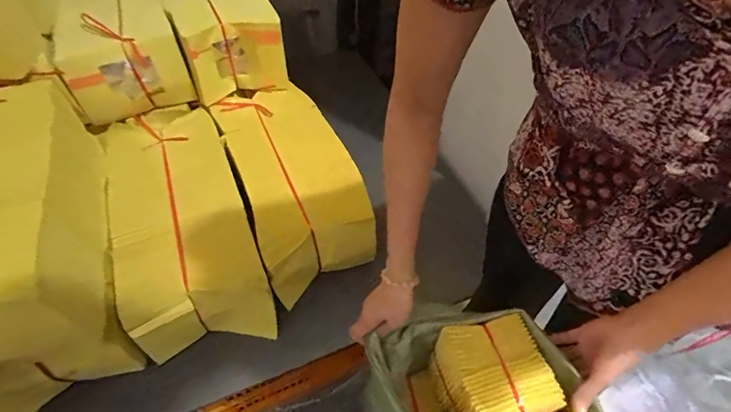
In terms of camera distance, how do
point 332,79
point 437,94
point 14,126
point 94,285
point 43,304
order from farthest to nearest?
point 332,79 > point 14,126 > point 94,285 > point 43,304 > point 437,94

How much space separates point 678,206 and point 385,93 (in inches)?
31.76

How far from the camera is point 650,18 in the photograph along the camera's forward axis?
217mm

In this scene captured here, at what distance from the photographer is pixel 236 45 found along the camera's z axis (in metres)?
0.88

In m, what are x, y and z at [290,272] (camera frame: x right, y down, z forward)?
(-0.143, 0.128, 0.741)

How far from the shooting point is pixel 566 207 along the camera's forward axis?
20.65 inches

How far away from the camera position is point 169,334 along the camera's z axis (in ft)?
2.15

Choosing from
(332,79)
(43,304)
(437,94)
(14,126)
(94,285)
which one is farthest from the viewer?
(332,79)

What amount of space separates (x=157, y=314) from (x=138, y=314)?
2.6 centimetres

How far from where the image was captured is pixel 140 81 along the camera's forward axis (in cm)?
86.0

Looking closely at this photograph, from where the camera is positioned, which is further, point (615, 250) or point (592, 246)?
point (592, 246)

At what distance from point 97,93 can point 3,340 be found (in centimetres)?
56.6

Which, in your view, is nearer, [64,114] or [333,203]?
[333,203]

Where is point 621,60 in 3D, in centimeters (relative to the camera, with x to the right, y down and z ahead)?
(16.1, -9.1, 24.2)

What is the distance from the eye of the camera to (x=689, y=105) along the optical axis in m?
0.24

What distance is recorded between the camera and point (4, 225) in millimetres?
539

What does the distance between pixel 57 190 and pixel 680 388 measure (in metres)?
1.56

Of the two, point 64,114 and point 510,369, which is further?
point 64,114

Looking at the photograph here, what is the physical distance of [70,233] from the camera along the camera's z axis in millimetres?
631

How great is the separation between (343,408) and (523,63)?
0.94m

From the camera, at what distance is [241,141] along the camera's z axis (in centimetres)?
87.5

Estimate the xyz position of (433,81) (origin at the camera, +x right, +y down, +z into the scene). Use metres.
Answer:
(0.071, -0.129, 0.402)

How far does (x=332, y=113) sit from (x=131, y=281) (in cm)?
61.9
